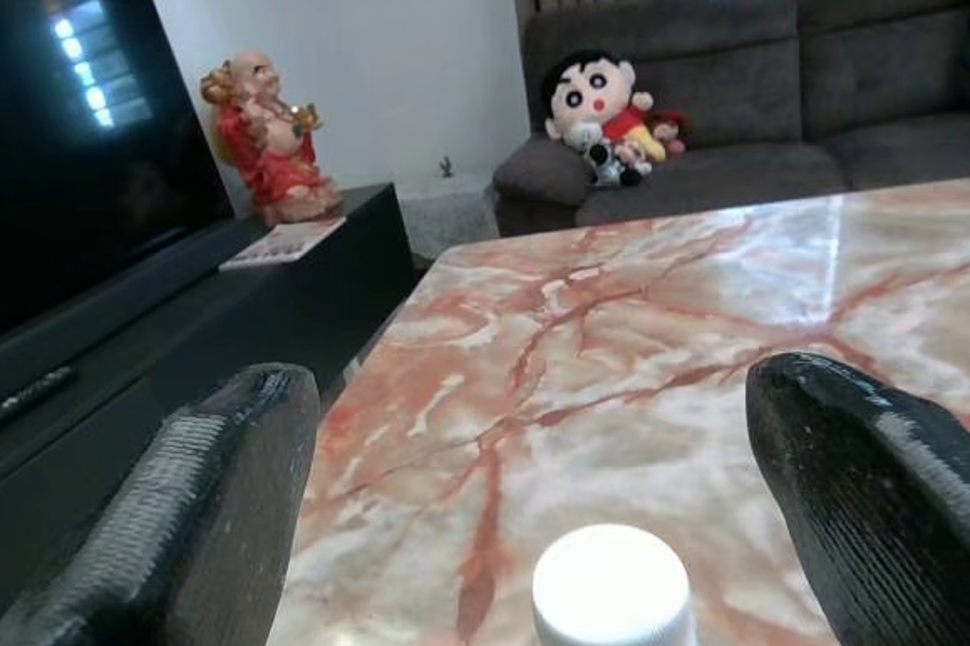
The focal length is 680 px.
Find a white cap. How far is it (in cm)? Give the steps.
Location: (613, 616)
Endpoints: (536, 630), (690, 610)
Span in pixels = sqrt((690 - 536)^2 + (630 - 610)^2) = 155 px
Actual span: about 2.6 cm
Depth = focal length * actual span / span in pixels = 680 * 2.6 / 155 = 11.4 cm
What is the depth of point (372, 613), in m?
0.298
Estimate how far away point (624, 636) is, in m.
0.108
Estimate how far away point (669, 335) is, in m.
0.463
